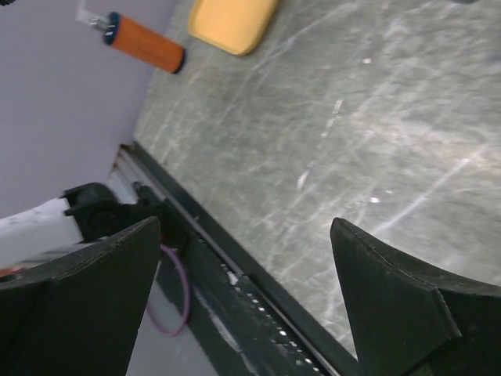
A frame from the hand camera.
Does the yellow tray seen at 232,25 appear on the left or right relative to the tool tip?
Hmm, left.

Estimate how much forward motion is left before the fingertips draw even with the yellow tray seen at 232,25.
Close to 16.8 in.

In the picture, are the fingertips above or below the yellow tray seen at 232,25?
The fingertips appear below the yellow tray seen at 232,25 in the picture.

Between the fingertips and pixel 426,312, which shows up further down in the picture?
In the picture, pixel 426,312 appears further down.

